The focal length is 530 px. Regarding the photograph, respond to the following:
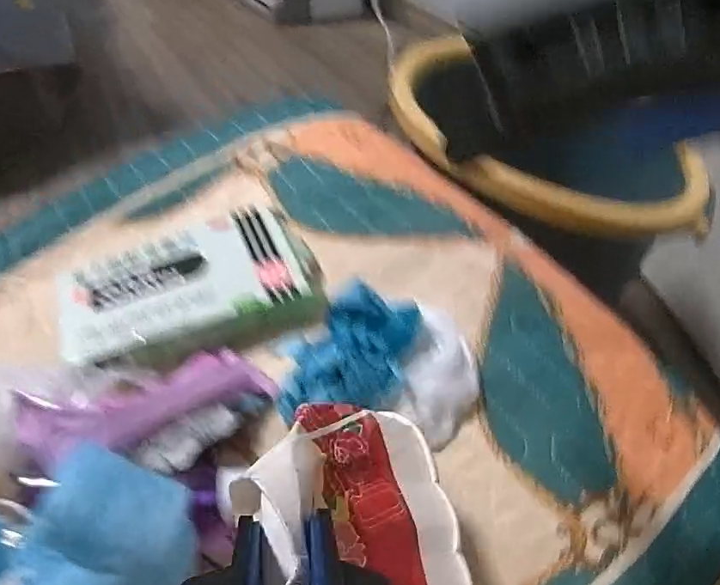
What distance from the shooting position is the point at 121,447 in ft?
0.57

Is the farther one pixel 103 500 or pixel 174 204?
pixel 174 204

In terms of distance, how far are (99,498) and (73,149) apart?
83.1 cm

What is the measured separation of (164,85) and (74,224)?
2.494 feet

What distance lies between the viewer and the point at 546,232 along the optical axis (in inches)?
12.59

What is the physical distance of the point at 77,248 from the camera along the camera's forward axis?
0.29 m

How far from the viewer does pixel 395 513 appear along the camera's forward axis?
14.1 cm

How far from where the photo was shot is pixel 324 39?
1082 mm

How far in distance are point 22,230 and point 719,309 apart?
2.236 ft

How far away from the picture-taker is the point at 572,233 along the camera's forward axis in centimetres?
31.4

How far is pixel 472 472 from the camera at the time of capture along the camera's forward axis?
0.709 feet

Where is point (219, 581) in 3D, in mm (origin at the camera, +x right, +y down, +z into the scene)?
(-24, 51, 81)

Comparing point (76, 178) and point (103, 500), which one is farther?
point (76, 178)

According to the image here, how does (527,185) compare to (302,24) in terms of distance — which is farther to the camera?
(302,24)

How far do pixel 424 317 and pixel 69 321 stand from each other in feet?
0.59

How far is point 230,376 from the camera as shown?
225mm

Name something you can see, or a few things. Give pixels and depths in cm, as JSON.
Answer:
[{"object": "red-and-white paper wrapper", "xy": [377, 512], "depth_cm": 13.9}]

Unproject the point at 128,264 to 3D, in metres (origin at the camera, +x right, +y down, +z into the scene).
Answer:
(-0.123, -0.019, 0.268)
